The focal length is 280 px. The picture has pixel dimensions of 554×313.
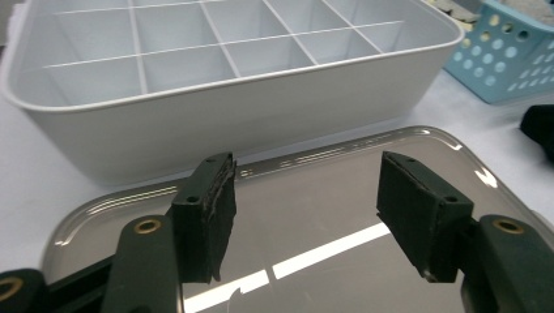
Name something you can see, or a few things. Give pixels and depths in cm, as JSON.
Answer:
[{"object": "shiny metal tray", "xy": [327, 162], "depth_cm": 22.6}]

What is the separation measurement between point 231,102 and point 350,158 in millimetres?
111

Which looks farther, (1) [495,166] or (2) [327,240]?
(1) [495,166]

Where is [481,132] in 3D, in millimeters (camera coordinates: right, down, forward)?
(191, -23, 264)

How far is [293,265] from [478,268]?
0.399ft

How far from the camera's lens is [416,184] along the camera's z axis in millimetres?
80

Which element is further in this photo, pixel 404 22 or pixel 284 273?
pixel 404 22

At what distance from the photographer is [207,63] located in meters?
0.227

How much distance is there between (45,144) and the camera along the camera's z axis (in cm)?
21.9

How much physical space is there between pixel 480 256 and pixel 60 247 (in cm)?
20.7

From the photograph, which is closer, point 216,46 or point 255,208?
point 255,208

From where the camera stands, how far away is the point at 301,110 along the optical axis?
7.92 inches

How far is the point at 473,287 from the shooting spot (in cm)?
6.5

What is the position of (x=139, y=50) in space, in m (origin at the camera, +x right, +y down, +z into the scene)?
(-0.104, -0.080, 0.212)

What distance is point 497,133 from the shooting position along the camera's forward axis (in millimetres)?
264

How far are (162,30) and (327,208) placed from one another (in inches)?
8.90

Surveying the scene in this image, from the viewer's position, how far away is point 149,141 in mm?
171

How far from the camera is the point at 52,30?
0.220 meters
